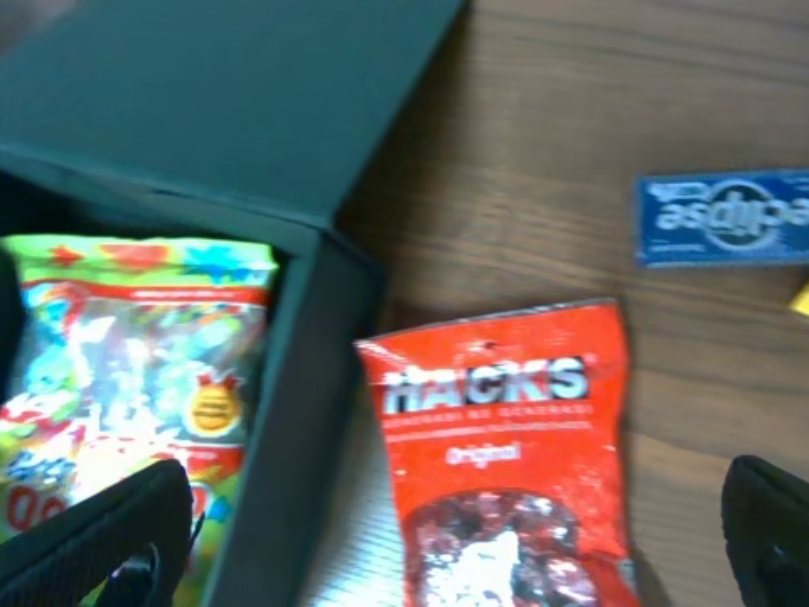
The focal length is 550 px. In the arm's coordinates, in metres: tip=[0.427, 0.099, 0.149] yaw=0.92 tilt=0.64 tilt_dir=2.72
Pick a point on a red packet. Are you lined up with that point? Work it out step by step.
Red packet: pixel (494, 456)
Spot straight below the gripper: (502, 450)
Gap right in the picture ≈ -0.003 m
Gap up in the picture ≈ -0.002 m
Picture right, in the arm's axes = (cos(yaw), sin(yaw)) = (cos(0.92), sin(0.92)) = (0.606, 0.796)
Picture up, in the arm's axes = (-sin(yaw), cos(yaw)) = (-0.796, 0.606)
Move = gap right × picture right + gap up × picture up = -0.003 × (0.606, 0.796) + (-0.002) × (-0.796, 0.606) = (0.000, -0.004) m
Target = tip + move = (0.427, 0.099) + (0.000, -0.004) = (0.427, 0.095) m
Length of the move = √(0.000² + (-0.004)²) = 0.004 m
Lined up (within 0.02 m)? 0.004 < 0.02, so yes
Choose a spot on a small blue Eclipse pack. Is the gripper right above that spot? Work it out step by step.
Small blue Eclipse pack: pixel (737, 214)
Spot straight below the gripper: (502, 450)
Gap right in the picture ≈ 0.097 m
Gap up in the picture ≈ 0.095 m
Picture right, in the arm's axes = (cos(yaw), sin(yaw)) = (cos(0.92), sin(0.92)) = (0.606, 0.796)
Picture up, in the arm's axes = (-sin(yaw), cos(yaw)) = (-0.796, 0.606)
Move = gap right × picture right + gap up × picture up = 0.097 × (0.606, 0.796) + 0.095 × (-0.796, 0.606) = (-0.017, 0.135) m
Target = tip + move = (0.427, 0.099) + (-0.017, 0.135) = (0.410, 0.234) m
Length of the move = √((-0.017)² + 0.135²) = 0.136 m
Lined up (within 0.02 m)? 0.136 ≥ 0.02, so no
